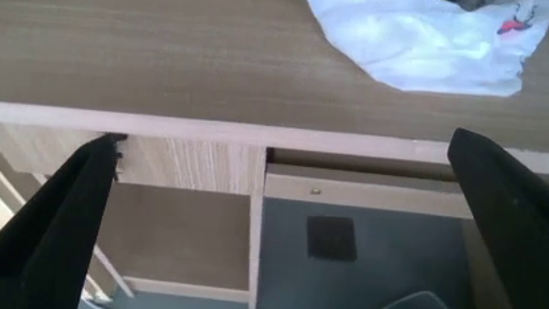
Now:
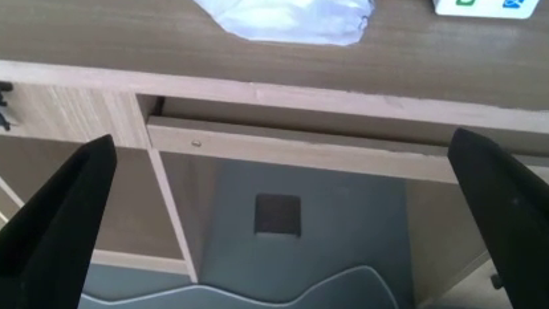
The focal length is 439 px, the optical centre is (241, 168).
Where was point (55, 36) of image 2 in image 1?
[185, 85]
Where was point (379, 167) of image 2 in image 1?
hidden
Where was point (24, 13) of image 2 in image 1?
[145, 58]
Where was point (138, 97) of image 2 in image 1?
[268, 149]
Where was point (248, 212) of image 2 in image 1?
[301, 236]
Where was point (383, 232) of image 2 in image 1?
[442, 255]
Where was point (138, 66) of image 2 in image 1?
[286, 121]
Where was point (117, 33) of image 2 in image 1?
[253, 82]
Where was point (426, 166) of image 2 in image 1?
out of view
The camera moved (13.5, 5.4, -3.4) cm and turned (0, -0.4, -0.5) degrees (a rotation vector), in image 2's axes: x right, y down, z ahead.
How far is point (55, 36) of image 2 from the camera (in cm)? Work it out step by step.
In image 1: (185, 85)
Lens distortion: small
Corrected for the turn = (185, 85) rotated by (0, 0.4, 0.5) degrees = (189, 85)
Shift in x = 189 - 55 = 134 px
Pixels from centre = 189 - 241 = -52 px
Depth = (focal length × move right - pixels from centre × move ahead) / shift = (439 × 13.5 - (-52) × (-3.4)) / 134 = (5926.5 - 176.8) / 134 = 5749.7 / 134 = 42.9 cm
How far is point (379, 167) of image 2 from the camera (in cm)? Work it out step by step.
In image 1: hidden, so can't triangulate
Estimated depth ≈ 51.5 cm
